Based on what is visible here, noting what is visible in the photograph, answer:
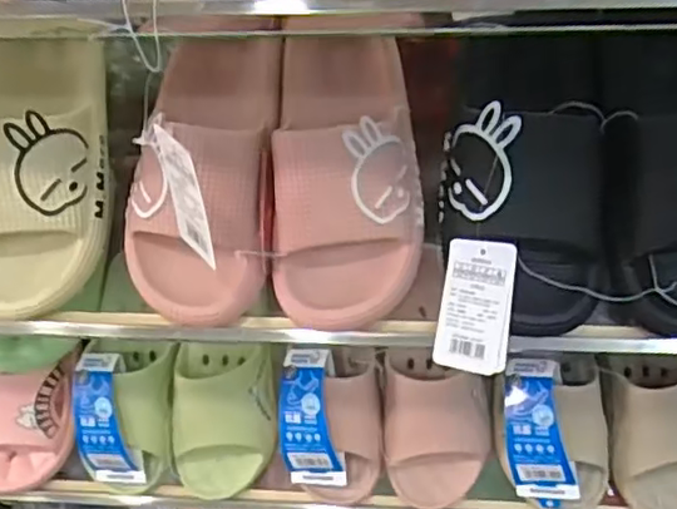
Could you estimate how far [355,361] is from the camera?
0.747 m

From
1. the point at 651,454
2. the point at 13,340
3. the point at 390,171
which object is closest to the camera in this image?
the point at 390,171

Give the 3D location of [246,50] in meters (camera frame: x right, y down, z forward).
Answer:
(-0.074, -0.163, 0.598)

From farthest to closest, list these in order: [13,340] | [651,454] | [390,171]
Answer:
[13,340]
[651,454]
[390,171]

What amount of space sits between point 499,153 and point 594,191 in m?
0.080

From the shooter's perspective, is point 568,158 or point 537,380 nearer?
point 568,158

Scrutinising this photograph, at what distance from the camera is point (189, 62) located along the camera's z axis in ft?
1.962

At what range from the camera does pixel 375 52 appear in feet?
1.875

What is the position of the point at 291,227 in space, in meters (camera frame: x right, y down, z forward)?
(-0.033, -0.019, 0.530)

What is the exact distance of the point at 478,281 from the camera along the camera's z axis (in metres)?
0.521

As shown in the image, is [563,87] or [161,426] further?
[161,426]

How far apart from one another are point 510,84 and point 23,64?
39.2cm

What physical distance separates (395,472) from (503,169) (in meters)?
0.342

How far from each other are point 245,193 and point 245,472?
1.087 ft

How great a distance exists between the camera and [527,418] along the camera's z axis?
2.235 ft

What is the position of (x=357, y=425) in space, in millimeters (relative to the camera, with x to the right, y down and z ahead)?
(19, 163, 709)

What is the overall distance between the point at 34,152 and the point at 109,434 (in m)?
0.302

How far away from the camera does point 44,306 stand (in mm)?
578

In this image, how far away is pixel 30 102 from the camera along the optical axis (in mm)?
612

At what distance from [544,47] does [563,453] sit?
35.3cm

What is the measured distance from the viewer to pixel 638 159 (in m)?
0.507

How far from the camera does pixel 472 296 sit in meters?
0.523
